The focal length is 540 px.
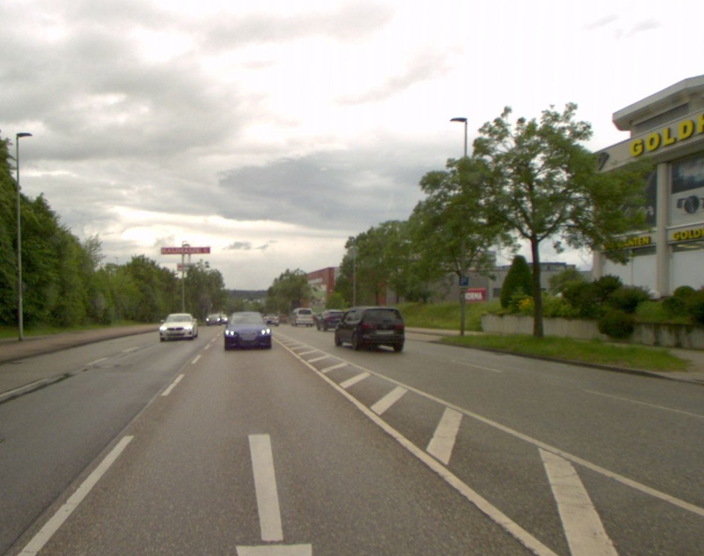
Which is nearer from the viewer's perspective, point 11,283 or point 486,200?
point 486,200

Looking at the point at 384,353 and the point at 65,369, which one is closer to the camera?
the point at 65,369

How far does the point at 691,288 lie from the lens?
26.5m

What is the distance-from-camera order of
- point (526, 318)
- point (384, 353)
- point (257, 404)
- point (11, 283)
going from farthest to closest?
1. point (526, 318)
2. point (11, 283)
3. point (384, 353)
4. point (257, 404)

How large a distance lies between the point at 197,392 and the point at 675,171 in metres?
30.3

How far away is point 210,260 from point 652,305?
59.9m

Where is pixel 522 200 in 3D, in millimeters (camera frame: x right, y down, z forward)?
(5431, -2574, 20462)

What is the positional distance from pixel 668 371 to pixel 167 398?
12.2m

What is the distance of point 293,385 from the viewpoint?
37.4 feet

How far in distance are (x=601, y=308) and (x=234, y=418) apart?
24007 millimetres

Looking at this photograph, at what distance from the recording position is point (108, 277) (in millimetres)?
52308

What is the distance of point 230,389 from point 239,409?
2212 mm

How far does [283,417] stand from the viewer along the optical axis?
7.98 meters

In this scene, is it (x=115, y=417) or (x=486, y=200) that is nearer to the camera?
(x=115, y=417)

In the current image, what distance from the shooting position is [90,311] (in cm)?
4685

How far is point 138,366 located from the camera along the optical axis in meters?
14.8

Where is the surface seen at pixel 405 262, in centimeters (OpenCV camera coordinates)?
(473, -158, 5947)

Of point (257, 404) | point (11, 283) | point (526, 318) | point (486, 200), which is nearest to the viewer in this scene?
point (257, 404)

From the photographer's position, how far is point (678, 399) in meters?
11.1

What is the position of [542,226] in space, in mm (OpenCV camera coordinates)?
(5724, -1602, 19283)

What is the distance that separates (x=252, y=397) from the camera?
962 centimetres

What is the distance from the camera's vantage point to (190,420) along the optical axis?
25.1ft

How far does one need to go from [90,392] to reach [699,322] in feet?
73.4
